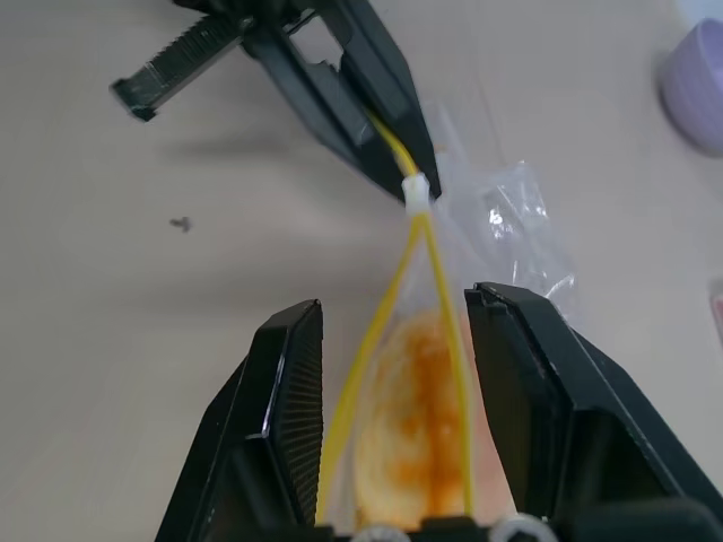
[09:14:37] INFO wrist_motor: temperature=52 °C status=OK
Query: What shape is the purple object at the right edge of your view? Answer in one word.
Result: Round
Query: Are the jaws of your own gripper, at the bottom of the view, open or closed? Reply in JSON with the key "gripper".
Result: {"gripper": "open"}
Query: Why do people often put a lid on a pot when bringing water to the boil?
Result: A lid keeps the heat in, so the water boils sooner.
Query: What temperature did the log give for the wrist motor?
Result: 52 °C
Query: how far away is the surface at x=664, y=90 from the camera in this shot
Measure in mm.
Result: 418
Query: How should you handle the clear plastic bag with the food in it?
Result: Grip it gently so that you don't tear the thin plastic or squash the food inside.
